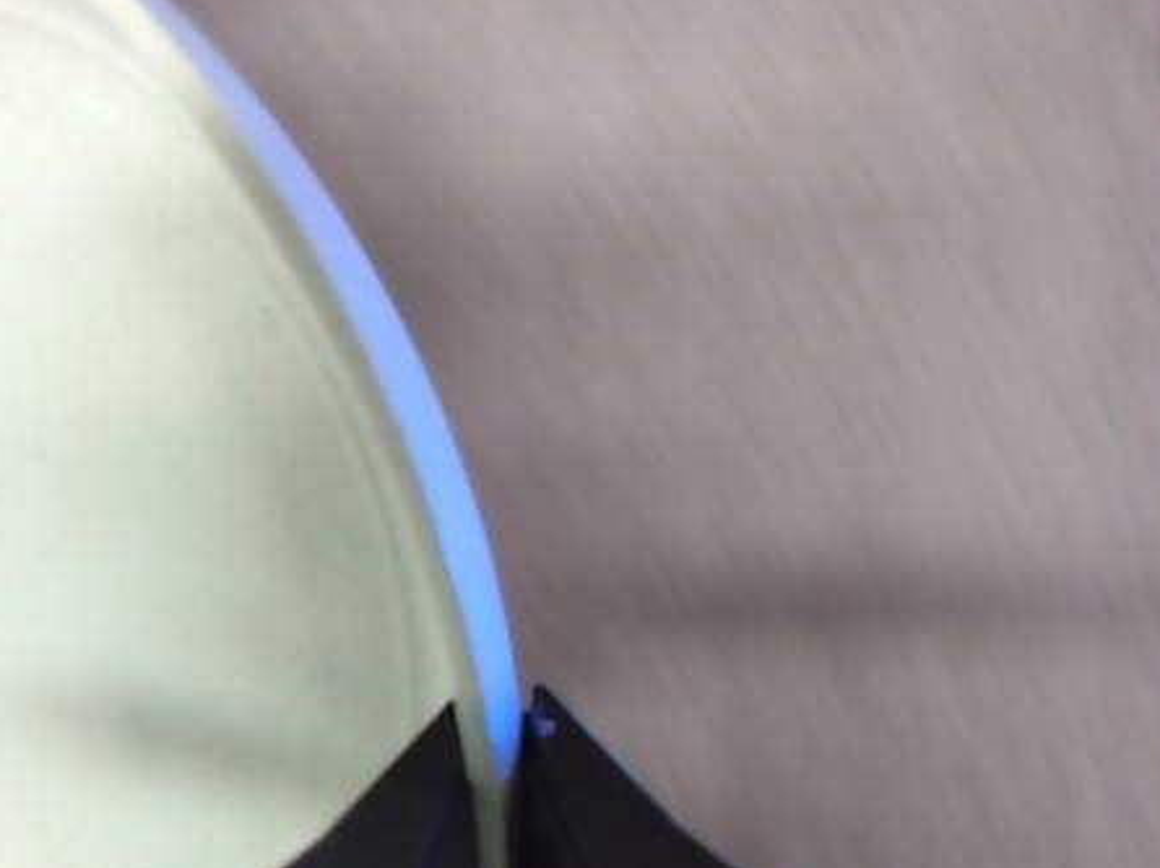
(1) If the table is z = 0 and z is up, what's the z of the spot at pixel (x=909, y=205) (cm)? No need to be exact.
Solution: 0 centimetres.
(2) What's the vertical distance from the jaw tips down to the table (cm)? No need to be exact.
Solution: 15 centimetres.
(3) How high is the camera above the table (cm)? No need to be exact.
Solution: 27 centimetres.
